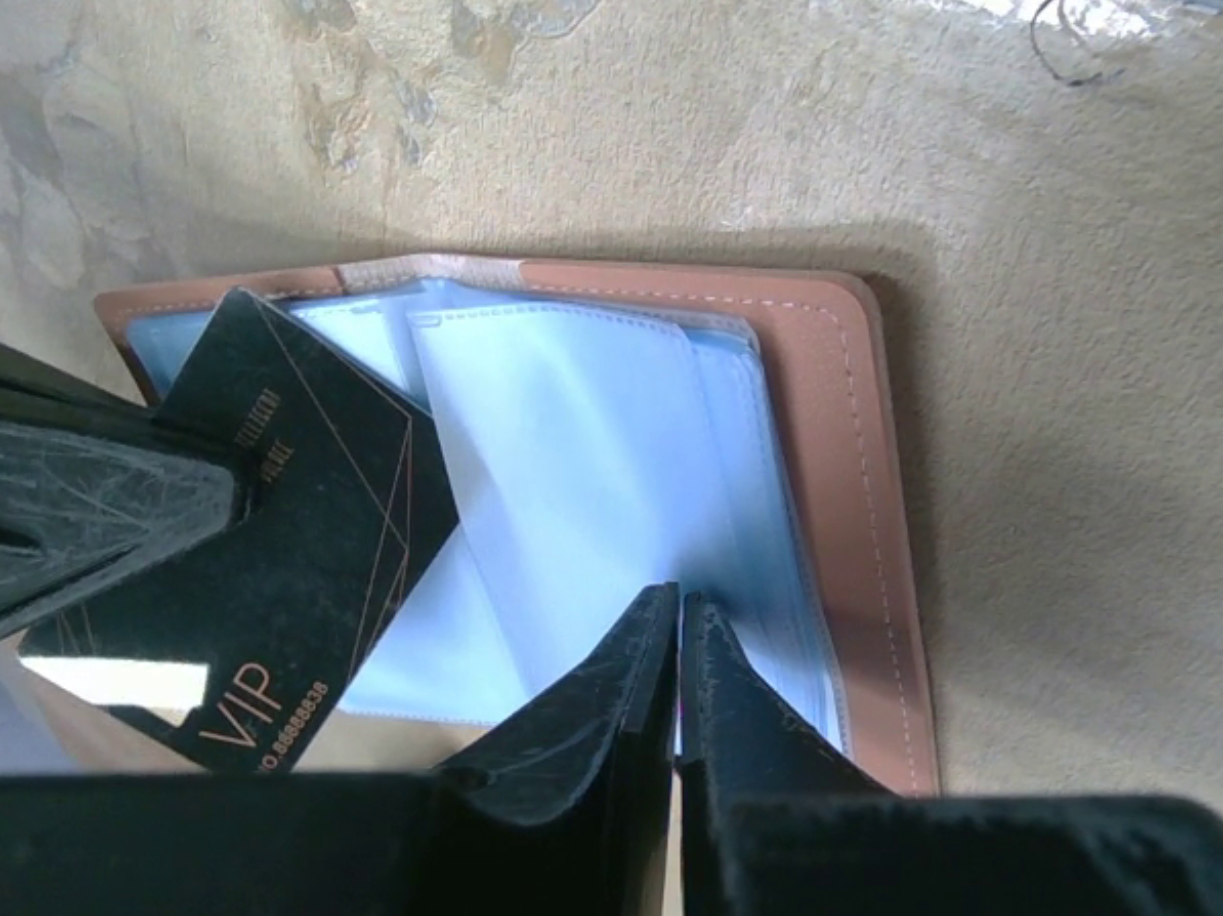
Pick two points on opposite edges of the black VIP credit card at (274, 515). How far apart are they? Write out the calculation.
True span: about 7.9 cm
Opposite edges: (143, 730), (363, 372)
Apparent span = sqrt((363 - 143)^2 + (730 - 372)^2) = 420 px
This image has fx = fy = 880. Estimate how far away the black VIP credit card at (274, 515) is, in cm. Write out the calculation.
Distance = focal length * true span / apparent span = 880 * 7.9 / 420 = 16.6 cm
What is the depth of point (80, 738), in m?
0.527
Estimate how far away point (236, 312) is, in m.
0.150
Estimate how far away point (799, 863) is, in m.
0.032
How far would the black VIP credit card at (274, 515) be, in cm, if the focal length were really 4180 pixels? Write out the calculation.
Distance = focal length * true span / apparent span = 4180 * 7.9 / 420 = 78.6 cm
